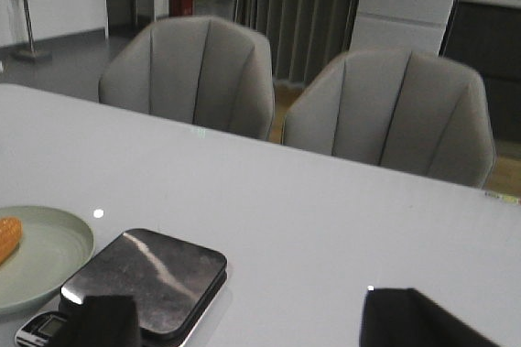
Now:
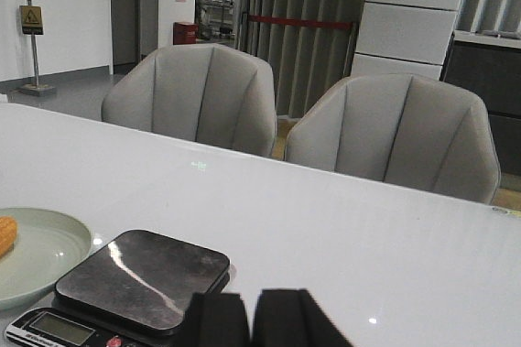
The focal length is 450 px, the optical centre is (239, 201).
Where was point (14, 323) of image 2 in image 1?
[23, 328]
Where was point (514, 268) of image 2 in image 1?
[502, 257]
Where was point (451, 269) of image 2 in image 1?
[441, 259]
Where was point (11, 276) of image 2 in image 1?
[18, 278]
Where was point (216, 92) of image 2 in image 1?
[213, 69]
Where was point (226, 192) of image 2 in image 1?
[224, 181]
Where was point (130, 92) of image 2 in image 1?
[126, 70]
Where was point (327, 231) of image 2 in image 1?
[322, 221]
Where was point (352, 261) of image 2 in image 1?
[345, 253]
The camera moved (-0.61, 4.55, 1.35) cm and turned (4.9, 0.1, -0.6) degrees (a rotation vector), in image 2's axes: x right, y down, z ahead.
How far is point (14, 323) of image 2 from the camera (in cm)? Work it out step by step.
Same point in image 1: (23, 328)
Lens distortion: small
Without the rotation = (23, 328) rotated by (-4.9, -0.1, 0.6) degrees = (14, 368)
Shift in y = 368 − 323 = 45 px
Pixels from centre = 368 − 201 = 167 px
Depth = (focal length × move down − pixels from centre × move ahead) / shift = (450 × 4.55 − 167 × 1.35) / 45 = (2047.5 − 225.45) / 45 = 1822.05 / 45 = 40.5 cm
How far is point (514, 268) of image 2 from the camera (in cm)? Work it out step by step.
Same point in image 1: (502, 257)
Lens distortion: small
Without the rotation = (502, 257) rotated by (-4.9, -0.1, 0.6) degrees = (504, 299)
Shift in y = 299 − 268 = 31 px
Pixels from centre = 299 − 201 = 98 px
Depth = (focal length × move down − pixels from centre × move ahead) / shift = (450 × 4.55 − 98 × 1.35) / 31 = (2047.5 − 132.3) / 31 = 1915.2 / 31 = 61.8 cm
